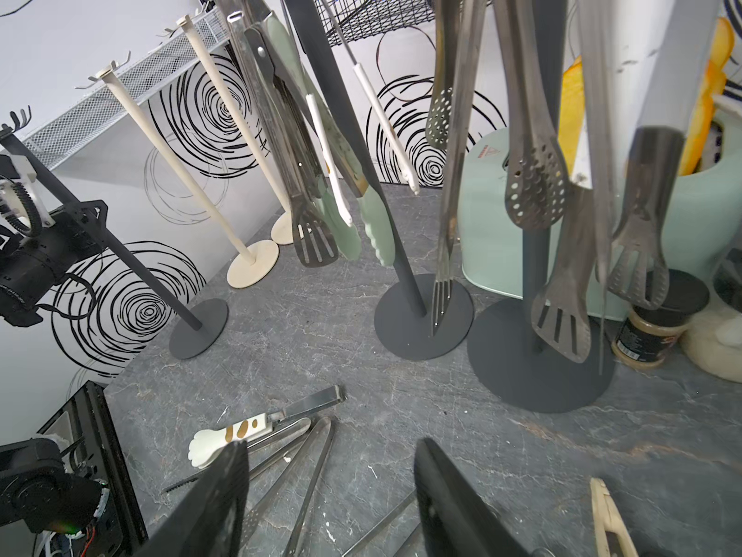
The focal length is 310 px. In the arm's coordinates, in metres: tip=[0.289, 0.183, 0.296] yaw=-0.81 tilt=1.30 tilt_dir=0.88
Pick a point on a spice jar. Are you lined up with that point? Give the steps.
Spice jar: at (646, 337)
Spot straight below the gripper: below the picture
Error right in the picture ≈ 0.208 m
Error up in the picture ≈ 0.136 m
Picture right, in the arm's axes = (cos(yaw), sin(yaw)) = (cos(-0.81), sin(-0.81)) = (0.689, -0.724)
Picture up, in the arm's axes = (-sin(yaw), cos(yaw)) = (0.724, 0.689)
Move = error right × picture right + error up × picture up = 0.208 × (0.689, -0.724) + 0.136 × (0.724, 0.689) = (0.242, -0.057) m
Goal = tip + move = (0.289, 0.183) + (0.242, -0.057) = (0.531, 0.126) m
Distance to move = √(0.242² + (-0.057)²) = 0.249 m
Lined up (within 0.02 m)? 0.249 ≥ 0.02, so no
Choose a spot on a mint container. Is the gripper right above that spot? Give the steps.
Mint container: at (486, 232)
Spot straight below the gripper: below the picture
Error right in the picture ≈ 0.118 m
Error up in the picture ≈ 0.258 m
Picture right, in the arm's axes = (cos(yaw), sin(yaw)) = (cos(-0.81), sin(-0.81)) = (0.689, -0.724)
Picture up, in the arm's axes = (-sin(yaw), cos(yaw)) = (0.724, 0.689)
Move = error right × picture right + error up × picture up = 0.118 × (0.689, -0.724) + 0.258 × (0.724, 0.689) = (0.268, 0.092) m
Goal = tip + move = (0.289, 0.183) + (0.268, 0.092) = (0.557, 0.275) m
Distance to move = √(0.268² + 0.092²) = 0.283 m
Lined up (within 0.02 m)? 0.283 ≥ 0.02, so no
